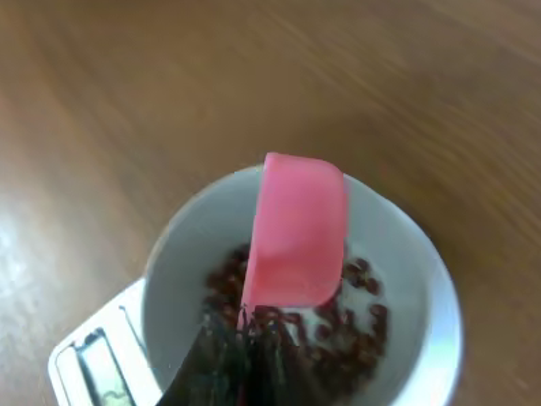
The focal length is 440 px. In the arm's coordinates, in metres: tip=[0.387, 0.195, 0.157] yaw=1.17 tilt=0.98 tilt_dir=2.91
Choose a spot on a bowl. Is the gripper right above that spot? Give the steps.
Bowl: pixel (409, 390)
Going straight down, the gripper lands at: (329, 397)
Gap right in the picture ≈ 0.036 m
Gap up in the picture ≈ -0.004 m
Picture right, in the arm's axes = (cos(yaw), sin(yaw)) = (cos(1.17), sin(1.17)) = (0.390, 0.921)
Picture up, in the arm's axes = (-sin(yaw), cos(yaw)) = (-0.921, 0.390)
Move = gap right × picture right + gap up × picture up = 0.036 × (0.390, 0.921) + (-0.004) × (-0.921, 0.390) = (0.018, 0.032) m
Target = tip + move = (0.387, 0.195) + (0.018, 0.032) = (0.405, 0.227) m
Distance to move = √(0.018² + 0.032²) = 0.037 m
Lined up (within 0.02 m)? 0.037 ≥ 0.02, so no
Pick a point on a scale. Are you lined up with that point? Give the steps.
Scale: pixel (106, 388)
Going straight down, the gripper lands at: (329, 397)
Gap right in the picture ≈ -0.123 m
Gap up in the picture ≈ 0.003 m
Picture right, in the arm's axes = (cos(yaw), sin(yaw)) = (cos(1.17), sin(1.17)) = (0.390, 0.921)
Picture up, in the arm's axes = (-sin(yaw), cos(yaw)) = (-0.921, 0.390)
Move = gap right × picture right + gap up × picture up = -0.123 × (0.390, 0.921) + 0.003 × (-0.921, 0.390) = (-0.051, -0.112) m
Target = tip + move = (0.387, 0.195) + (-0.051, -0.112) = (0.336, 0.083) m
Distance to move = √((-0.051)² + (-0.112)²) = 0.123 m
Lined up (within 0.02 m)? 0.123 ≥ 0.02, so no
